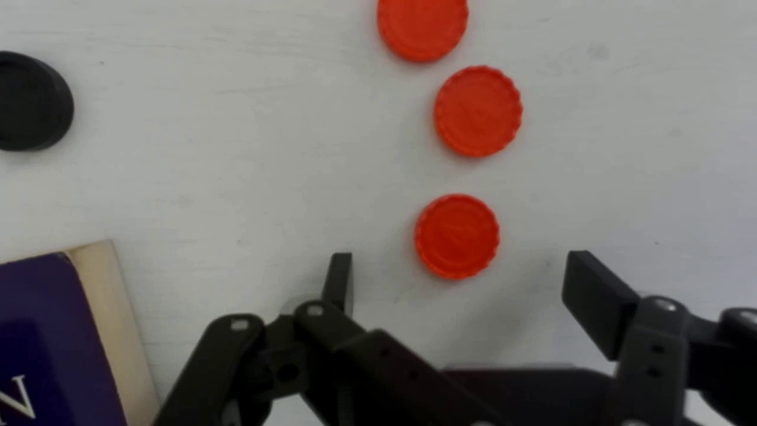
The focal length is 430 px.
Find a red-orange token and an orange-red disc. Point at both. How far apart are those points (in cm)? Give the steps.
Red-orange token: at (458, 226), depth ~ 16.0 cm
Orange-red disc: at (421, 24), depth ~ 15.1 cm
Difference in the image plane ~ 7.2 cm
Depth difference = 16.0 - 15.1 = 0.9 cm
Distance = sqrt(difference in the image plane**2 + depth difference**2) = sqrt(7.2**2 + 0.9**2) = 7.3 cm
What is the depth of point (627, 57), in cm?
16.3
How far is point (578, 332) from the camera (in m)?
0.174
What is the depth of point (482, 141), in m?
0.157
